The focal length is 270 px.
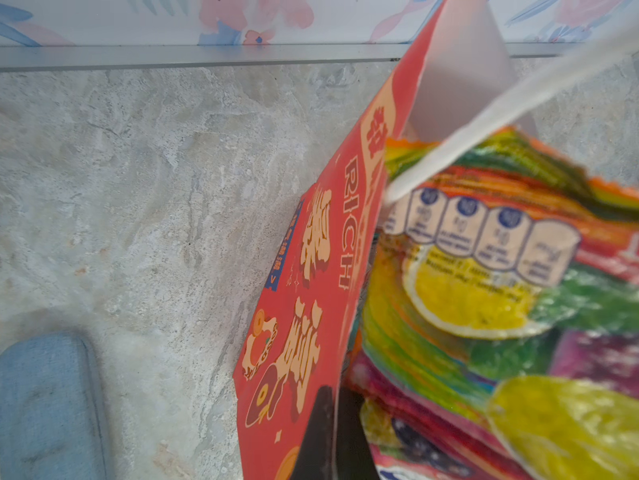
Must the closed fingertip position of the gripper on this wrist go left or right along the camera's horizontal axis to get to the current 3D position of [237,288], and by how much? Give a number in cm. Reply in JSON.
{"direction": "left", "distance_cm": 9.6}

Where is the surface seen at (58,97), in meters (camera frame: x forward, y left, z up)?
(0.300, 0.268, 0.138)

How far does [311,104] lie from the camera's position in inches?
13.96

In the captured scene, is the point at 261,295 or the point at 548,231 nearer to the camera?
the point at 548,231

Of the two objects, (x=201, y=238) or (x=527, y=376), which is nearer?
(x=527, y=376)

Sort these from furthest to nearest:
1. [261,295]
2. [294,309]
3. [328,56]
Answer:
1. [328,56]
2. [261,295]
3. [294,309]

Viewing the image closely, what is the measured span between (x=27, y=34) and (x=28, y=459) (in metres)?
0.377

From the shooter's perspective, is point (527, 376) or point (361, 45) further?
point (361, 45)

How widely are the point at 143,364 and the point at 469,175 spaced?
1.086 ft

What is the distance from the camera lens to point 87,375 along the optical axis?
0.832ft

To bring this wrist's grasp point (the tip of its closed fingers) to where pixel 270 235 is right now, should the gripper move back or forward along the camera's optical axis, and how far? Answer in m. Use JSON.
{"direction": "forward", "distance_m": 0.230}

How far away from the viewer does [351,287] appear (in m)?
0.087

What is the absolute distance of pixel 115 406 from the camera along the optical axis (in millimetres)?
272

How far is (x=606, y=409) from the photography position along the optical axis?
0.051m

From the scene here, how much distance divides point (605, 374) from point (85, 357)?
0.348m

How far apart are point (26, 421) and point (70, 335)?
2.47 inches

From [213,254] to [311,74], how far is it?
0.249 meters

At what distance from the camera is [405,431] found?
0.074m

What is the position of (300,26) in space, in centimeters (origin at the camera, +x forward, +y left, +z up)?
(35.7, 2.4, 25.9)

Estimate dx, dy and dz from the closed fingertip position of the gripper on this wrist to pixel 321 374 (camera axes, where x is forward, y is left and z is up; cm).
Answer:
(0.5, 0.5, 0.7)

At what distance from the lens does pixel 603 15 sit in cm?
44.8

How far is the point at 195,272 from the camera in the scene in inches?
11.88

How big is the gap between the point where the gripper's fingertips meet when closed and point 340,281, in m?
0.039

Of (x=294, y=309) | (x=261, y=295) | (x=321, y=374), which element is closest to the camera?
(x=321, y=374)

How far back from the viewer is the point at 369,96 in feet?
1.224

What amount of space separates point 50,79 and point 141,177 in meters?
0.126

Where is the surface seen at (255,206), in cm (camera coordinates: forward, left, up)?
(32.4, 7.5, 3.6)
